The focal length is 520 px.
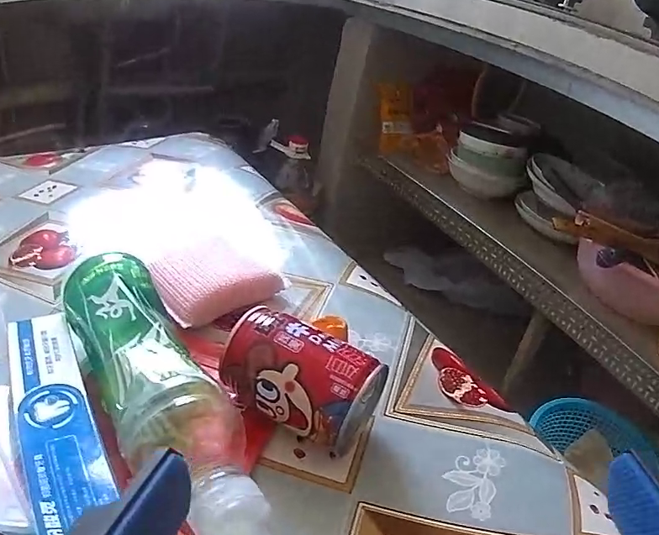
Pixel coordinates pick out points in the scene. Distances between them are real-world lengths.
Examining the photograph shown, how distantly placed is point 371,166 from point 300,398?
972 mm

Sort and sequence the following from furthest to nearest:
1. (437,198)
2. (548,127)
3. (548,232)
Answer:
(548,127)
(437,198)
(548,232)

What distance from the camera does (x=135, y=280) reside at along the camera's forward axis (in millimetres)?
327

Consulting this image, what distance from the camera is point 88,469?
0.218m

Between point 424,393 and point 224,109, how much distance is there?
4.519 feet

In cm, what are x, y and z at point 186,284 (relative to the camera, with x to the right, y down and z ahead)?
(-11.2, 1.2, 39.5)

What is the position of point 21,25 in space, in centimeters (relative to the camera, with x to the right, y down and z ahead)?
(-94.2, -73.9, 123.3)

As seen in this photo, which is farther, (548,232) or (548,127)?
(548,127)

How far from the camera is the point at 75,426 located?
24.2cm

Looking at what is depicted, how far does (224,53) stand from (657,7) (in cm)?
118.3

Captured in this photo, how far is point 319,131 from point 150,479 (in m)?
1.406

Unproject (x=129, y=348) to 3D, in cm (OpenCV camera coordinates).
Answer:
(-11.4, 4.3, 27.4)

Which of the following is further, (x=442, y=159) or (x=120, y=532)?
(x=442, y=159)

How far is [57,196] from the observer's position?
1.802 ft

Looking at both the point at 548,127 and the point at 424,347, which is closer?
the point at 424,347

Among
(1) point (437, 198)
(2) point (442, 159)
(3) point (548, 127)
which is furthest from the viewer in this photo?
(3) point (548, 127)

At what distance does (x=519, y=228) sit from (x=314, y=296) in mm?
627

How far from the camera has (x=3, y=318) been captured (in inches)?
14.26

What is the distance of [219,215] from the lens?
1.822ft

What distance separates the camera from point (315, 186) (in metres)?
1.323

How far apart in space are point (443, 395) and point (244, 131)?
115.5 cm

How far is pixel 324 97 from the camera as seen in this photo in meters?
1.532

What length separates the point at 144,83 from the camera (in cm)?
140.0
